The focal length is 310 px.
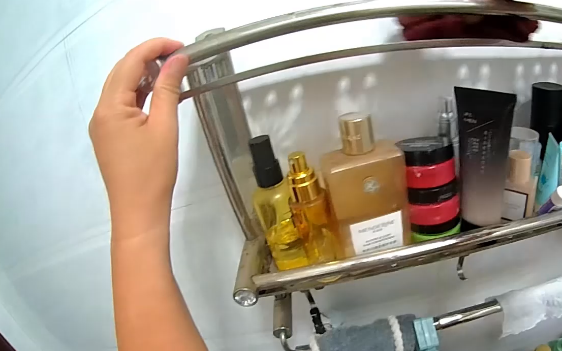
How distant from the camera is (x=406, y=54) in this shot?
0.31 metres

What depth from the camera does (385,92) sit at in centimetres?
33.6

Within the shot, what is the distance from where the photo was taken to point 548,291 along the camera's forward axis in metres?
0.27

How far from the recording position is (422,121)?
13.54 inches

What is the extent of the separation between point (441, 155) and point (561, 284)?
0.26 m

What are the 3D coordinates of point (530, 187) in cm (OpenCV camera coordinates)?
(25.4, 0.3, 24.9)

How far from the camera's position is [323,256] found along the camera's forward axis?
0.965ft

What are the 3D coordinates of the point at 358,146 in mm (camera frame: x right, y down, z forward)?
(63, -25, 255)

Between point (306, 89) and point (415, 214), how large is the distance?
18.1cm

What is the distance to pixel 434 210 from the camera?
0.910 ft

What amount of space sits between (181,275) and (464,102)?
479mm

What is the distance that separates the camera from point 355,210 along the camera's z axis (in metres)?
0.28

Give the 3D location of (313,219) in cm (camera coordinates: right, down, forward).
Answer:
(3.0, 4.0, 28.4)

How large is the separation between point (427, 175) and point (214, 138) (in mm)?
203

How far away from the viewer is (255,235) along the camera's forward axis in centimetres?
34.5

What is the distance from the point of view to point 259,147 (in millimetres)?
289
